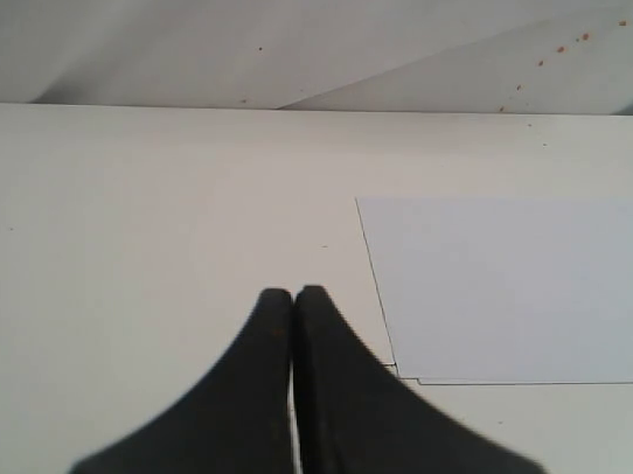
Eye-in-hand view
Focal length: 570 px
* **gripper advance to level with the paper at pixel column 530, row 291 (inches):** 11
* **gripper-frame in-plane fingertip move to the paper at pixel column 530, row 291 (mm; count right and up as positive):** (+181, -146)
